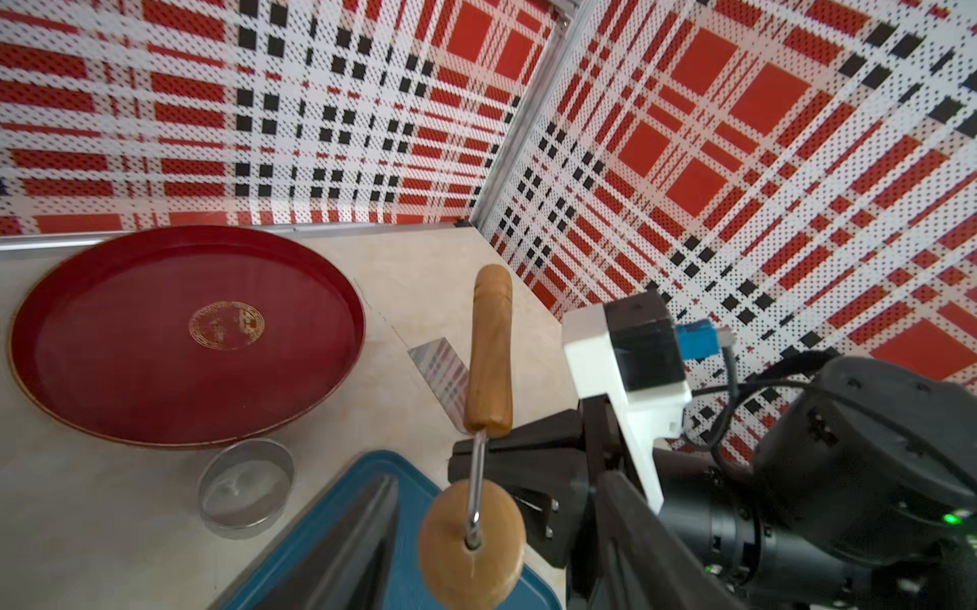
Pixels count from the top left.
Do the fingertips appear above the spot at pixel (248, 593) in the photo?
Yes.
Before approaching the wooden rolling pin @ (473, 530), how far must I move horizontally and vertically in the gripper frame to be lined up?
The alignment correction needed for the wooden rolling pin @ (473, 530) in the end effector's frame is 0.7cm left and 3.2cm down.
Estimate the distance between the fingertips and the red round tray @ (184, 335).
About 44.3cm straight-line.
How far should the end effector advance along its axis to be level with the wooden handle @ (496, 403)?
Close to 8.9cm.
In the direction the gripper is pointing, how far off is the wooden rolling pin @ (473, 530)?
Looks like 1.0cm.
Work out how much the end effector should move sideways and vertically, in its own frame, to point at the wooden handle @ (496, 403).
In the tool frame, pointing the fingers straight at the wooden handle @ (496, 403) calls for a shift of 0.2cm right and 5.0cm down.
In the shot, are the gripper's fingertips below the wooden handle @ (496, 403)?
Yes.
